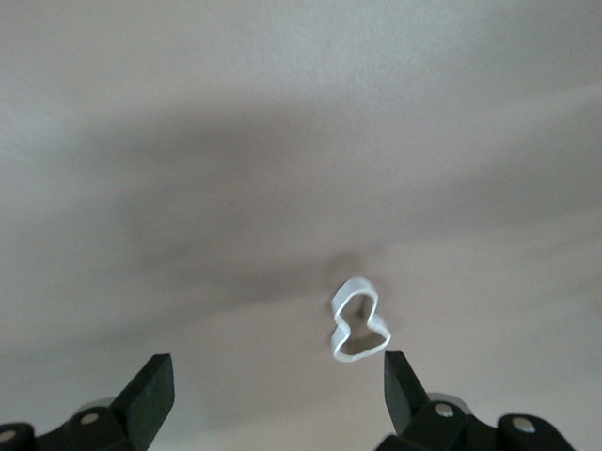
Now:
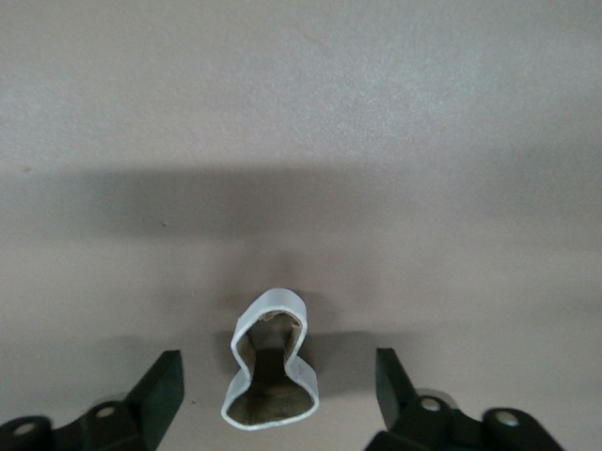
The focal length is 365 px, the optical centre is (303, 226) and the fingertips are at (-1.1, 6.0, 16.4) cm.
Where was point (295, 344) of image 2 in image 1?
[373, 310]
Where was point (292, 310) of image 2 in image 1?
[367, 292]
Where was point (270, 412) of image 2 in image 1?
[362, 348]
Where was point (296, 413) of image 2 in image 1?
[379, 346]
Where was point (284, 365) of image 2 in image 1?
[367, 321]
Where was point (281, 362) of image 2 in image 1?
[363, 320]
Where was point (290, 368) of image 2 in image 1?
[370, 323]
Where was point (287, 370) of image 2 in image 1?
[368, 324]
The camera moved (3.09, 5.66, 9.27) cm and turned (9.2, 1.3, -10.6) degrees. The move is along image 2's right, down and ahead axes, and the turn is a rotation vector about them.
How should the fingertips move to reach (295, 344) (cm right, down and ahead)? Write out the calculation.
Same point in image 1: (373, 310)
Lens distortion: small
With the camera's turn undone = (373, 310) rotated by (-9.2, -1.3, 10.6) degrees = (345, 385)
Shift in x = 345 − 295 = 50 px
Pixels from centre = 345 − 303 = 42 px
Depth = (focal length × move right − pixels from centre × move ahead) ÷ shift = (365 × 3.09 − 42 × 9.27) ÷ 50 = (1127.85 − 389.34) ÷ 50 = 738.51 ÷ 50 = 14.8 cm
Right of the camera = (x − centre x) × depth ÷ focal length = (295 − 303) × 14.8 ÷ 365 = -0.3 cm
Down from the camera = (y − centre y) × depth ÷ focal length = (344 − 226) × 14.8 ÷ 365 = 4.8 cm
Offset = (right, down, depth) − fingertips = (-0.3, 4.8, 14.8) − (-1.1, 6.0, 16.4) = (0.8, -1.2, -1.6) cm
Between the fingers? maybe
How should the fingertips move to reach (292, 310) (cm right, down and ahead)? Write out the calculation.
Same point in image 1: (367, 292)
Lens distortion: small
With the camera's turn undone = (367, 292) rotated by (-9.2, -1.3, 10.6) degrees = (342, 365)
Shift in y = 365 − 310 = 55 px
Pixels from centre = 365 − 226 = 139 px
Depth = (focal length × move down − pixels from centre × move ahead) ÷ shift = (365 × 5.66 − 139 × 9.27) ÷ 55 = (2065.9 − 1288.53) ÷ 55 = 777.37 ÷ 55 = 14.1 cm
Right of the camera = (x − centre x) × depth ÷ focal length = (292 − 303) × 14.1 ÷ 365 = -0.4 cm
Down from the camera = (y − centre y) × depth ÷ focal length = (310 − 226) × 14.1 ÷ 365 = 3.2 cm
Offset = (right, down, depth) − fingertips = (-0.4, 3.2, 14.1) − (-1.1, 6.0, 16.4) = (0.7, -2.8, -2.3) cm
Between the fingers? no
